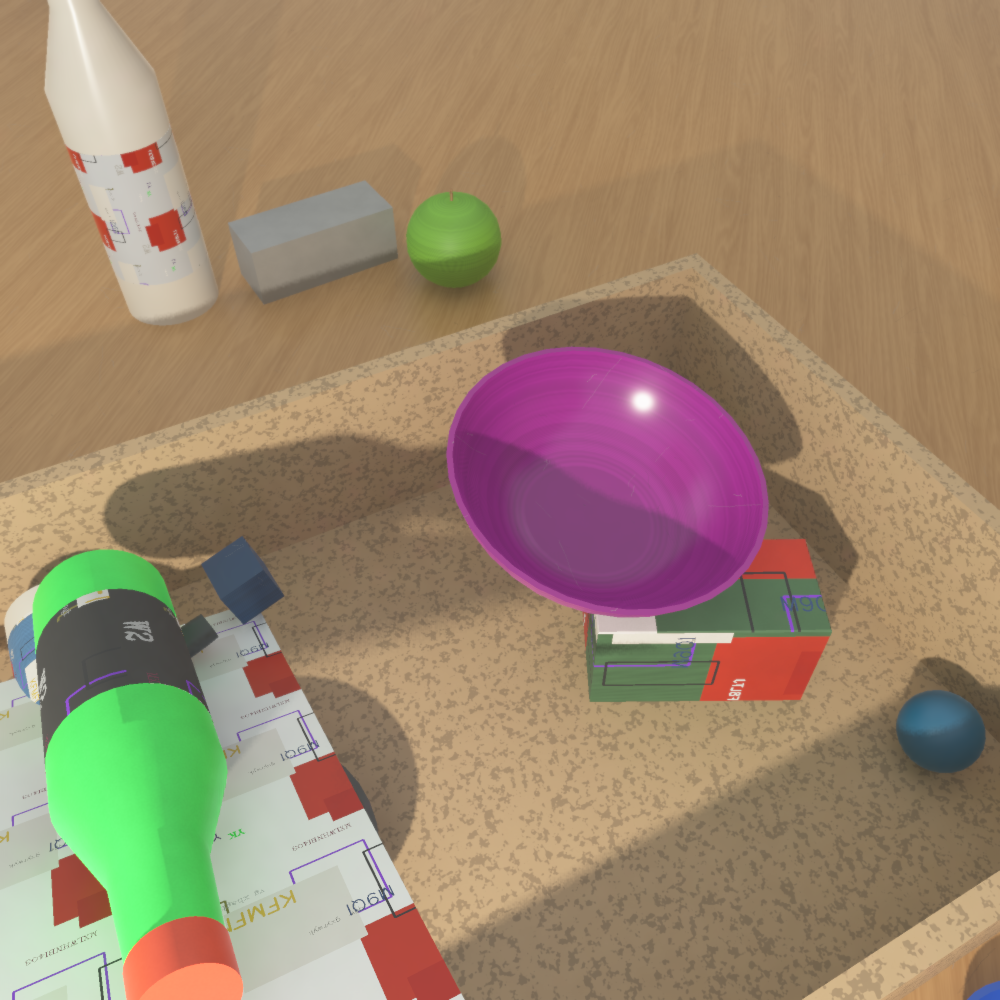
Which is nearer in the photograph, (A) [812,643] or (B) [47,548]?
(A) [812,643]

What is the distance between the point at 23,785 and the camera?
386 mm

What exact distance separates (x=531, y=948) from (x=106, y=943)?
0.675 feet

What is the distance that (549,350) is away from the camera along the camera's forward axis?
0.506 meters

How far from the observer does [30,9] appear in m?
1.220

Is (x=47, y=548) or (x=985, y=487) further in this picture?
(x=985, y=487)

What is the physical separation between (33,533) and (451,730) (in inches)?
9.96

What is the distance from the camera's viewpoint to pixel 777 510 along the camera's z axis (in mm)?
614

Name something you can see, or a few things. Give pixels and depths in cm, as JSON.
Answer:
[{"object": "block", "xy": [242, 580], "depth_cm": 47.3}]

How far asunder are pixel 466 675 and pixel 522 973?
0.533 feet

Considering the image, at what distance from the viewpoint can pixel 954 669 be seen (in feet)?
1.683

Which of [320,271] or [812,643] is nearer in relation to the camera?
[812,643]

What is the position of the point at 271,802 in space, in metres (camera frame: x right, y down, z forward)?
(-0.090, 0.119, 0.360)

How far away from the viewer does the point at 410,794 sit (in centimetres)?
48.6

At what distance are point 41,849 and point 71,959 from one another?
0.202ft

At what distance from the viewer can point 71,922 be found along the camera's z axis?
317 mm

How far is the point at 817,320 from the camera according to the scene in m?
0.756

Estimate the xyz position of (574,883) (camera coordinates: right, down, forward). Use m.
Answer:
(0.037, 0.191, 0.455)
